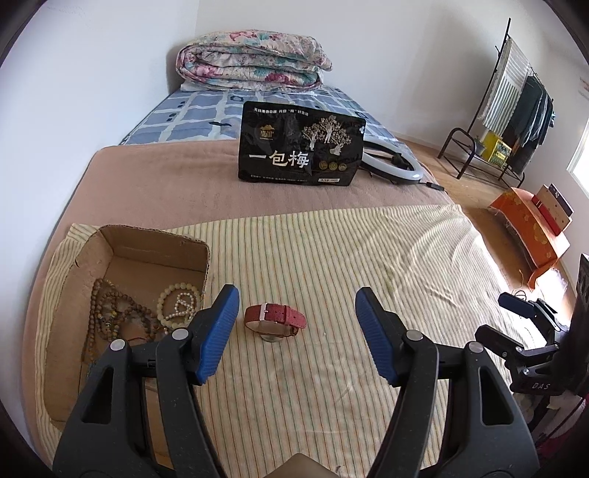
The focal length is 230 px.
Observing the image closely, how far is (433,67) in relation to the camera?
1243 millimetres

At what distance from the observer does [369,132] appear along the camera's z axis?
807mm

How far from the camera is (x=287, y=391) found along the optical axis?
200 mm

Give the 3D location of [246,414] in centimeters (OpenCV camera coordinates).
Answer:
(-5.1, 18.9, 17.5)

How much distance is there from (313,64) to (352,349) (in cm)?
113.3

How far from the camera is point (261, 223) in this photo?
0.352m

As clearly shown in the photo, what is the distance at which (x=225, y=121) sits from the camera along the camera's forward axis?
24.06 inches

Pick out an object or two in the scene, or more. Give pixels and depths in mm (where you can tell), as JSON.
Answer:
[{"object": "red-strapped watch", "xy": [275, 319], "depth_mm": 204}, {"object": "black snack bag", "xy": [299, 147], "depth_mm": 398}, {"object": "orange box", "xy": [530, 228]}, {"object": "folded floral quilt", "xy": [254, 62], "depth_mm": 829}, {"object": "clothes rack", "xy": [515, 99]}, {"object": "cardboard box", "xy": [154, 238], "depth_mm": 230}]

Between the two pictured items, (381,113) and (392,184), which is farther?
(381,113)

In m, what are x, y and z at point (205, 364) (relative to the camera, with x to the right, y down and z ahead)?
(-0.032, 0.047, 0.067)

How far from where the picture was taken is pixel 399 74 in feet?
4.342

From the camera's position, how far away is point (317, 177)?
43.4cm

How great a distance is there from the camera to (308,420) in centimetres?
18.0

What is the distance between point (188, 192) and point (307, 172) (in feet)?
0.737

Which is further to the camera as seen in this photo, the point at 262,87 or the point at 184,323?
the point at 262,87

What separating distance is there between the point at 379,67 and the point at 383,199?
1477mm

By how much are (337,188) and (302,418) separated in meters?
0.411

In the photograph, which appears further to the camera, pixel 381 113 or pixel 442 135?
pixel 442 135
